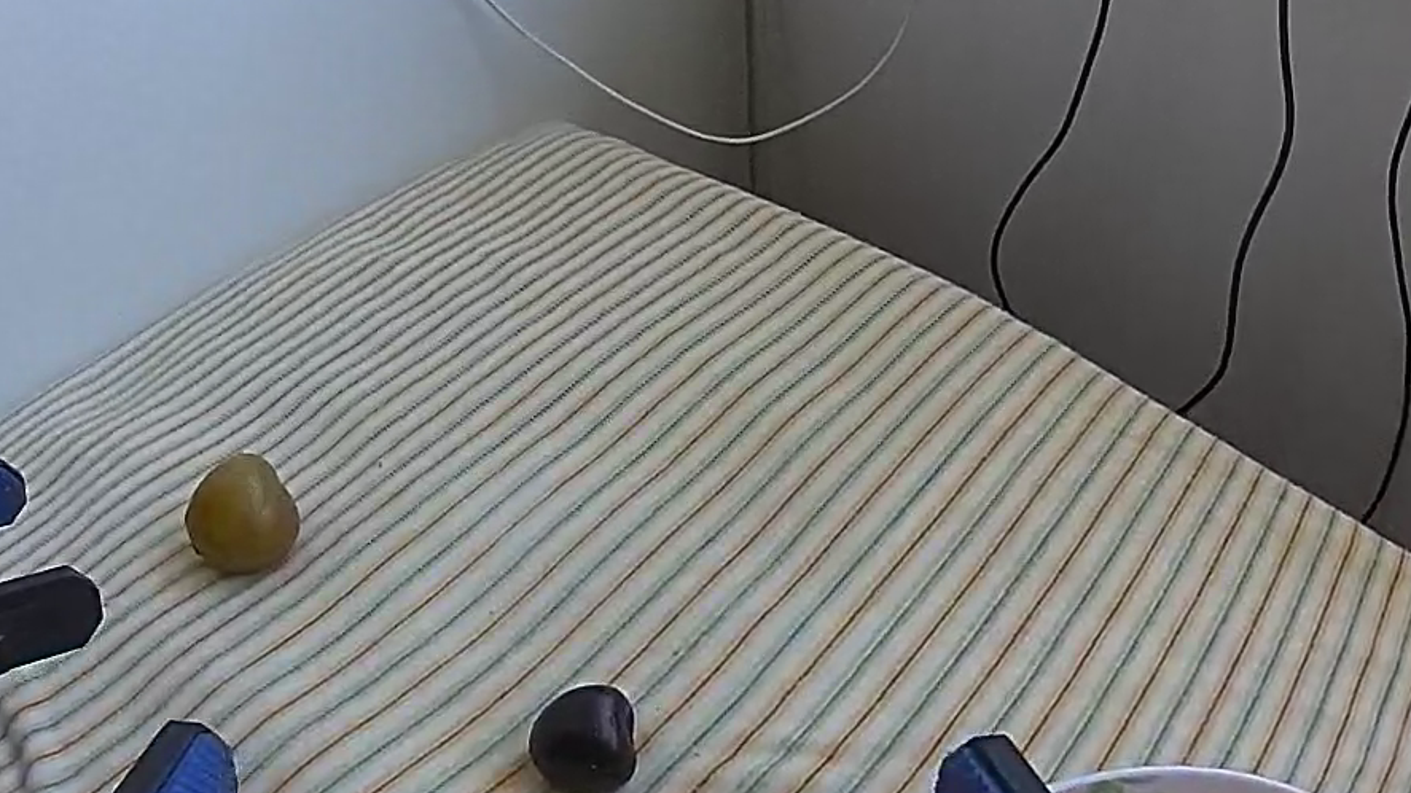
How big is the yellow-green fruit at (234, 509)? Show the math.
Real size ≈ 3.3 cm
Opposite edges: (210, 468), (269, 567)
Size in the image = √((269 − 210)² + (567 − 468)²) = 115 px
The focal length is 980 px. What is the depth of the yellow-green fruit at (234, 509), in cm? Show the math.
Distance = focal length × real size / size in the image = 980 × 3.3 / 115 = 28.1 cm
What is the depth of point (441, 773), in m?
0.226
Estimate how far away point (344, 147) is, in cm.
40.5
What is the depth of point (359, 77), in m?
0.391
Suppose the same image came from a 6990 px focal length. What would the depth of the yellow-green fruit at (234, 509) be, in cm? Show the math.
Distance = focal length × real size / size in the image = 6990 × 3.3 / 115 = 200.6 cm
